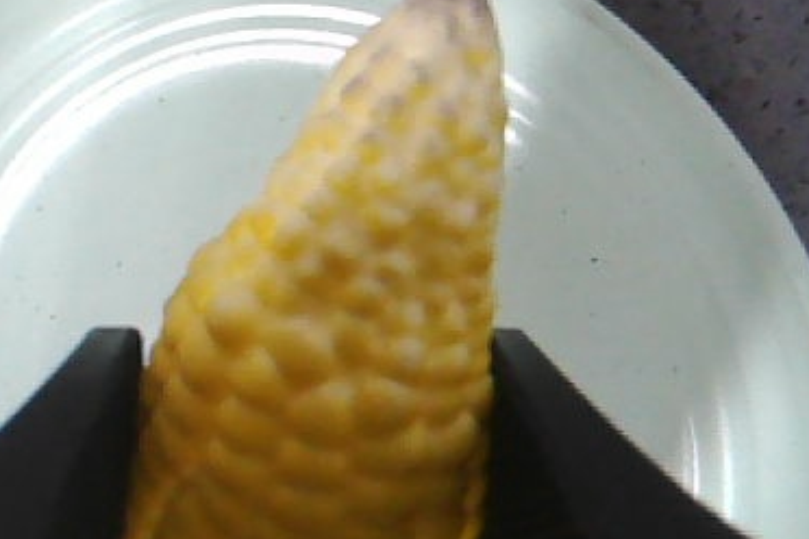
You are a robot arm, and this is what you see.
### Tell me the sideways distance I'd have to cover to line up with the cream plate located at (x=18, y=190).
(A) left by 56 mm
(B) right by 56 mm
A

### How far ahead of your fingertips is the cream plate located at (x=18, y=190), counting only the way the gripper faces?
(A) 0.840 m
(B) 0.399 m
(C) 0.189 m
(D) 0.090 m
D

